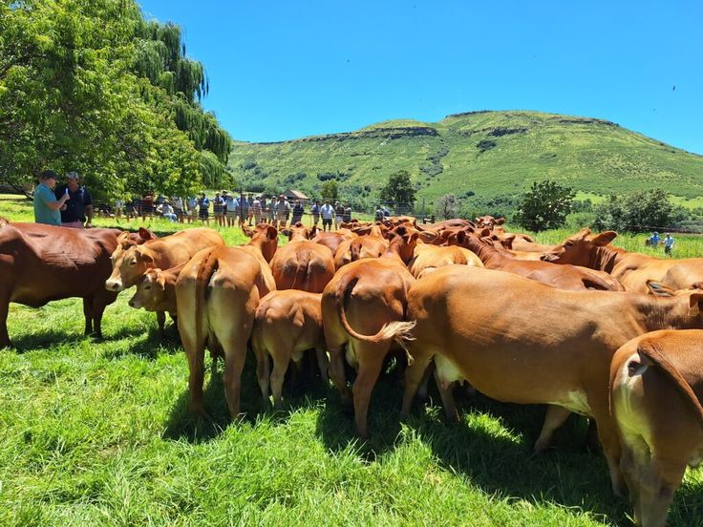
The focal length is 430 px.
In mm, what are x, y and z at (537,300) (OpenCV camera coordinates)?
(1492, 295, 3463)

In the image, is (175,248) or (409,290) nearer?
(409,290)

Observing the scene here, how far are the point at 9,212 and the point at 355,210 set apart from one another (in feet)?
102

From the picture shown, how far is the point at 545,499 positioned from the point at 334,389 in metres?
2.38

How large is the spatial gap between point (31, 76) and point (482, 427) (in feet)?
43.1

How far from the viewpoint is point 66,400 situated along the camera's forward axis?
4340 millimetres

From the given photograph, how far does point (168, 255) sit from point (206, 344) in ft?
8.83

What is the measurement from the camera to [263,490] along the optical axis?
10.3ft

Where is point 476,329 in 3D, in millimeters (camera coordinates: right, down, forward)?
(1028, 548, 3557)

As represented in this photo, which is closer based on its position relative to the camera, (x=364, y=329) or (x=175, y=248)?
(x=364, y=329)

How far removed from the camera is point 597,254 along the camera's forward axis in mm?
7715

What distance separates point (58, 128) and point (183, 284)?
1030cm

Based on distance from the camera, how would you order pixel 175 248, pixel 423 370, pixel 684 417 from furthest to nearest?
pixel 175 248
pixel 423 370
pixel 684 417

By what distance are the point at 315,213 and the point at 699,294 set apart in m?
23.4

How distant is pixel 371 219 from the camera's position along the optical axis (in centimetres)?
3994

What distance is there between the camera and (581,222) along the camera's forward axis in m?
42.5

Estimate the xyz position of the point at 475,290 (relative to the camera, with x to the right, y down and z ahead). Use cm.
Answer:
(107, 23, 371)

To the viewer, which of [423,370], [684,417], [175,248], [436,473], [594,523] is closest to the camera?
[684,417]

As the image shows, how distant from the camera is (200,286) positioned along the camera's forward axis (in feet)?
12.8

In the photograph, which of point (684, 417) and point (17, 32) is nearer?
point (684, 417)

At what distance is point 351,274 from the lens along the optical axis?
407 centimetres

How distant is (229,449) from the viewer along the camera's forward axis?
3604mm

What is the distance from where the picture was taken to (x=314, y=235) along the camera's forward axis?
930 cm
